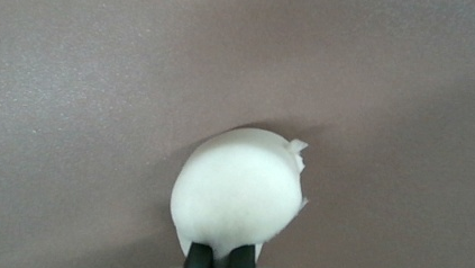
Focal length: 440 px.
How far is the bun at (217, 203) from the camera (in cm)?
15.2
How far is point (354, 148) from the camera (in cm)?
16.9
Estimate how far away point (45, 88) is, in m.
0.166
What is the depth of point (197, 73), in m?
0.166
